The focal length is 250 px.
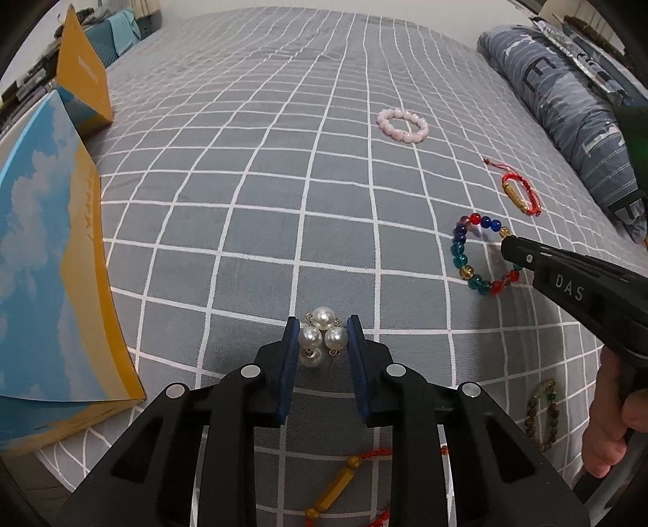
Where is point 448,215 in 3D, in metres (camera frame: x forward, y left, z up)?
(0.183, -0.104, 0.042)

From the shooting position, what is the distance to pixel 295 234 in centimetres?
15.8

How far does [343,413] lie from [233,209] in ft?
0.48

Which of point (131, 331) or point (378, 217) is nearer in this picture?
point (131, 331)

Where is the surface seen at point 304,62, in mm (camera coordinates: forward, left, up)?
(349, 32, 380)

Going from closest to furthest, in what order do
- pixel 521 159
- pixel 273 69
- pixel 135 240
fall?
pixel 135 240
pixel 521 159
pixel 273 69

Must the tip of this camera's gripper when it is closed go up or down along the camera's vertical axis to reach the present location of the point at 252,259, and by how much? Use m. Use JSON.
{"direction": "up", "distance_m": 0.039}

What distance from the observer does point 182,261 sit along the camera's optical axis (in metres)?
0.14

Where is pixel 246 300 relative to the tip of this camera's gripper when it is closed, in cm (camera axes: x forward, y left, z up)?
(0.7, 4.3, 1.5)

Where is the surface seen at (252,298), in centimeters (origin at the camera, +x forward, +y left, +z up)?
(13.8, 4.0, -1.8)

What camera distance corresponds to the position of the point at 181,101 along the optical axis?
0.818ft

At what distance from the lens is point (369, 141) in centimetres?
22.0

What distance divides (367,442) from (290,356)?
0.238ft

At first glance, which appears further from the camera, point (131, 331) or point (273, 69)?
point (273, 69)

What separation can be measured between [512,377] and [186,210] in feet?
0.87

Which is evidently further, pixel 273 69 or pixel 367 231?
pixel 273 69

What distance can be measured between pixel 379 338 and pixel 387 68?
53.3 centimetres

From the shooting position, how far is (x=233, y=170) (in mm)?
182

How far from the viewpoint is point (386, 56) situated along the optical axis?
43.9cm

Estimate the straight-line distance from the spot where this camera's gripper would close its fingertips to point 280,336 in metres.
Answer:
0.02

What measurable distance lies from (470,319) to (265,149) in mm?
212

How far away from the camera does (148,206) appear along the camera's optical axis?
158 mm

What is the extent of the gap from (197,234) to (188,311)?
53 millimetres

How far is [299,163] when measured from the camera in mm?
191

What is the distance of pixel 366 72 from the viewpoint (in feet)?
1.15

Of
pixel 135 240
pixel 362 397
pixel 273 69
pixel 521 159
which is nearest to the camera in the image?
pixel 362 397

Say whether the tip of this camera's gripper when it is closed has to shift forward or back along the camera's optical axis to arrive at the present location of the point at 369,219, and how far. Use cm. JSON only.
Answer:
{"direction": "forward", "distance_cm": 3.9}
